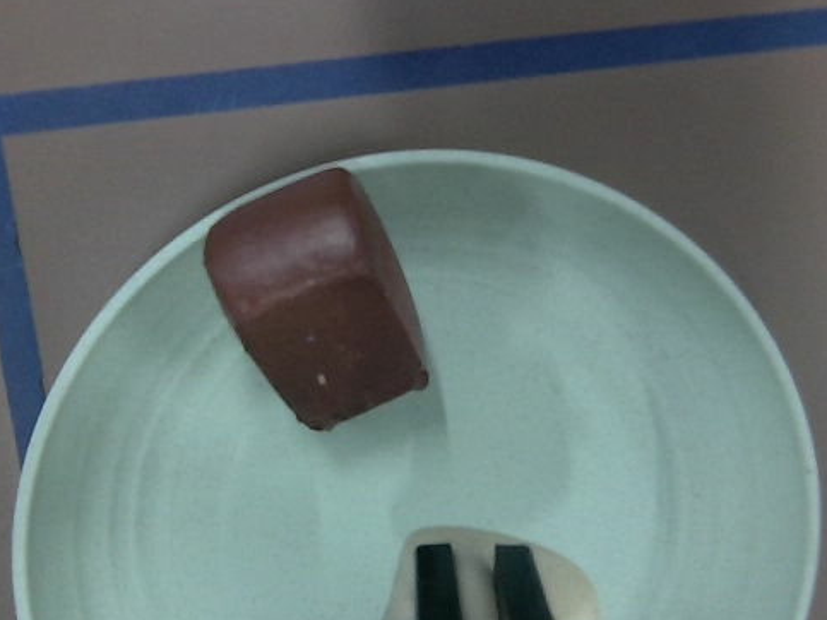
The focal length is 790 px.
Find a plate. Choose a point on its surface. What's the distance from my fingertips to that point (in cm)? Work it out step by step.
Where the fingertips would meet: pixel (471, 598), depth ≈ 16.0 cm
Plate: pixel (608, 417), depth ≈ 21.7 cm
Ahead = object depth - fingertip depth = 21.7 - 16.0 = 5.7 cm
Right of the fingertips ≈ 4.2 cm
Down from the fingertips ≈ -2.9 cm
Distance = sqrt(ahead^2 + right^2 + down^2) = sqrt(5.7^2 + 4.2^2 + (-2.9)^2) = 7.7 cm
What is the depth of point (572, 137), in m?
0.211
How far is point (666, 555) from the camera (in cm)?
22.2
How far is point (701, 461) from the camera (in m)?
0.216
